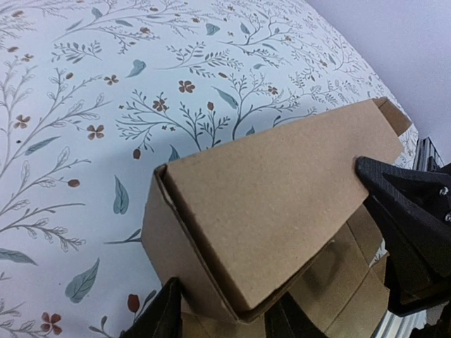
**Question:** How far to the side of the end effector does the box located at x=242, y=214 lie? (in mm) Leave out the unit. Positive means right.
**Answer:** 6

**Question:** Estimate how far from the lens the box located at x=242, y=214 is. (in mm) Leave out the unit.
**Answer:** 73

